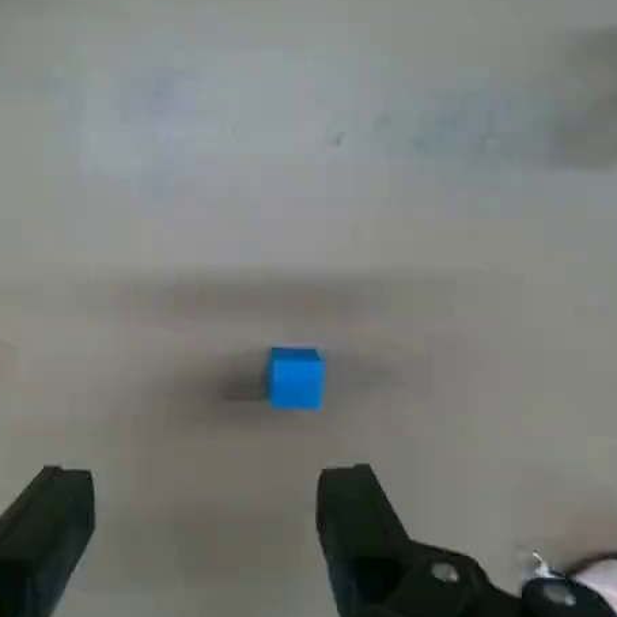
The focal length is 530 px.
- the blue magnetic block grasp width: 3.9 cm
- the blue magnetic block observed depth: 37.0 cm
